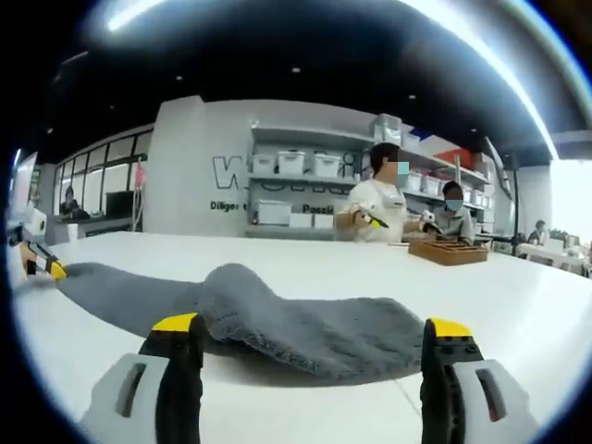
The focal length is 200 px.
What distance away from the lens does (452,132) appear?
2.628 m

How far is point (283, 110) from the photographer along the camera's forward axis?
248.9cm

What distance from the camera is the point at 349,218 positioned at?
1.103 meters

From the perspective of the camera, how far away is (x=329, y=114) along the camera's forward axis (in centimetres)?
258.2

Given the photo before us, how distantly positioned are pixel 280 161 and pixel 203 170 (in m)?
1.254

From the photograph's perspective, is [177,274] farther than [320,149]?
No

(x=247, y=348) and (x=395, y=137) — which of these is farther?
(x=395, y=137)

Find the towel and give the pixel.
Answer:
(305, 325)

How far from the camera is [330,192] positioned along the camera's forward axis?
106.23 inches

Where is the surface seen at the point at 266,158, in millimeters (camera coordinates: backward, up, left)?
(-2089, 816, 444)

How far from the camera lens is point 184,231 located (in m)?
2.429

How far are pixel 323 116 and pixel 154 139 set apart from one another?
2630mm

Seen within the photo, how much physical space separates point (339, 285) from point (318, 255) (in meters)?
0.283

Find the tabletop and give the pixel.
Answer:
(518,305)

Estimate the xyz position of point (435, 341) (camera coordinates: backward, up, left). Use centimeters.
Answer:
(-7.1, -5.6, -6.5)

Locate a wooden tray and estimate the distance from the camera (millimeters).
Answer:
(448, 252), 561 millimeters

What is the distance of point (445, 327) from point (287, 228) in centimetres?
211.9

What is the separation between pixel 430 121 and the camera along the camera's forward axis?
2531mm

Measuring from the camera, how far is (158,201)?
2.225 metres

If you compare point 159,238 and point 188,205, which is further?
point 188,205
